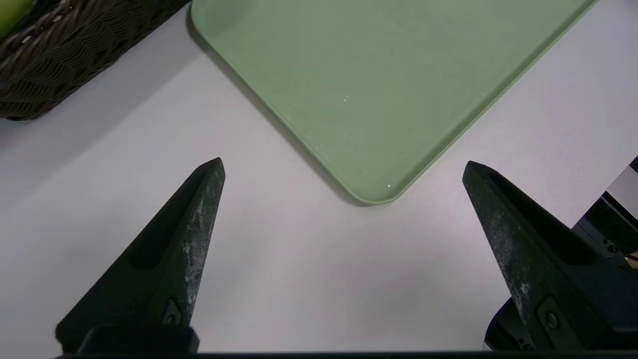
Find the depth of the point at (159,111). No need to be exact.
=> 12 inches
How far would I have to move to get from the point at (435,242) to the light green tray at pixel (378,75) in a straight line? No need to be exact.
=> 7 inches
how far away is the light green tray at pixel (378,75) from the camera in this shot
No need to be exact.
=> 12 inches
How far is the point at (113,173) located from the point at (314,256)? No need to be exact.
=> 8 inches
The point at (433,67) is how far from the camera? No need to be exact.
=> 13 inches
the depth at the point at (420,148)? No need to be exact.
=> 12 inches
